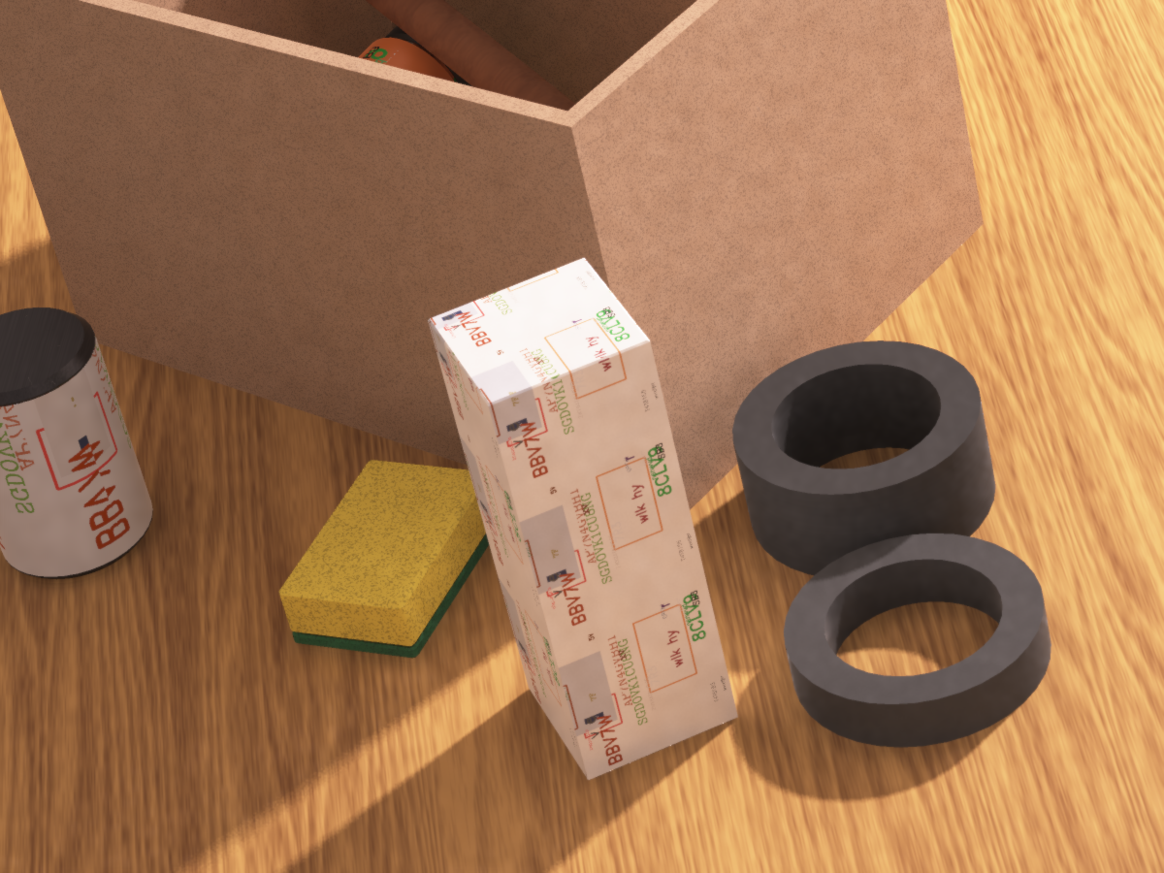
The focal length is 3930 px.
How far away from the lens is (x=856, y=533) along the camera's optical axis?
1.710 meters

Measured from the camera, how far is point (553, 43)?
203.7cm

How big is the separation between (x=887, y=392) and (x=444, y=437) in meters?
0.216

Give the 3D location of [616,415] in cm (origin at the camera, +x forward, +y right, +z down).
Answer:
(156.3, 1.4, -0.8)

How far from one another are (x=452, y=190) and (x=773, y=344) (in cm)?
17.8

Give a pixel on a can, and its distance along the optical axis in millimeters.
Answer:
[63,451], 1798 millimeters

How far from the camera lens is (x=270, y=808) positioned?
168.2cm

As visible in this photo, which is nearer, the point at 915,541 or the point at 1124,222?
the point at 915,541

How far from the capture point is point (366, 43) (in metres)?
2.102

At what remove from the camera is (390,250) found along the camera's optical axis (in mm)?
1788

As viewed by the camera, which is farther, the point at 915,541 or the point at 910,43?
the point at 910,43

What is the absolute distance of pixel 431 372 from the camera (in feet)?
5.988

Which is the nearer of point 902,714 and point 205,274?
point 902,714

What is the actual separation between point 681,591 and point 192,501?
1.115 feet

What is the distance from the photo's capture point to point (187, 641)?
1.786 metres

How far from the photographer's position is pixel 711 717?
5.453ft

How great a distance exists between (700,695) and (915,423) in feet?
0.650

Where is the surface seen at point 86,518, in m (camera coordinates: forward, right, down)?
(1.821, -0.230, 0.038)
